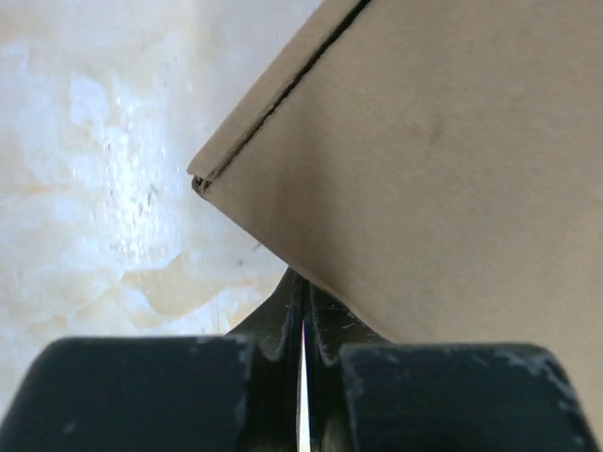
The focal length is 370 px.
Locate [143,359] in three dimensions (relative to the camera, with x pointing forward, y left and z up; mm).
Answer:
(33, 15, -12)

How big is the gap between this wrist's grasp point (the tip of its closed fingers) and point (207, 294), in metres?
0.047

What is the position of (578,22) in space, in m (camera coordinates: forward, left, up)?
(0.126, -0.095, 0.071)

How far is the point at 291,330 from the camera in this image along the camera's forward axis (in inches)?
3.37

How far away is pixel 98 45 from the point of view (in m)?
0.124

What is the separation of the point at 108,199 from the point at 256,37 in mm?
83

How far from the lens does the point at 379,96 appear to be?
0.131 metres

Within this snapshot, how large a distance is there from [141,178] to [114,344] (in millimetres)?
120

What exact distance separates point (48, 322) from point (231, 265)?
86mm

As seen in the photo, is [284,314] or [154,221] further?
[154,221]

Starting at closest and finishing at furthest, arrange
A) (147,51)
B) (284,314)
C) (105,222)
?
(284,314) < (147,51) < (105,222)

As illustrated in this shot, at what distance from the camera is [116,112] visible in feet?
0.432

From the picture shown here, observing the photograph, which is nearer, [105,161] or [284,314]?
[284,314]

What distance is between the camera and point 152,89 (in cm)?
13.0

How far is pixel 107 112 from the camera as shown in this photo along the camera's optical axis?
5.17 inches

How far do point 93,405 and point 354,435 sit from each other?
0.072 feet

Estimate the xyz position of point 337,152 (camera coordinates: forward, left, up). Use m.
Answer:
(0.132, -0.011, 0.027)

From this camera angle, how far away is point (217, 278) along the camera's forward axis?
159 millimetres

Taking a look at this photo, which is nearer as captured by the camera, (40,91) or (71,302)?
(40,91)

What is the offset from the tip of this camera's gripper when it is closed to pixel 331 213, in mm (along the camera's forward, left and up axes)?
(-12, -8, 24)

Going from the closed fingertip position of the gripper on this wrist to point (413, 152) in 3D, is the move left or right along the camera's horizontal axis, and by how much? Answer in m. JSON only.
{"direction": "right", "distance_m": 0.040}

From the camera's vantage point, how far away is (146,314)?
163 millimetres

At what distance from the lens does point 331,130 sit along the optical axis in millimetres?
129

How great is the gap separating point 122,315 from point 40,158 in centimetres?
7.2

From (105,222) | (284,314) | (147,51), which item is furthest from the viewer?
(105,222)

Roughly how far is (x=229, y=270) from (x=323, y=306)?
0.227 feet

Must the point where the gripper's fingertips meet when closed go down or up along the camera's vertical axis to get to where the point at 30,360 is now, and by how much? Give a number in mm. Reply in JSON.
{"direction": "down", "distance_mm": 42}
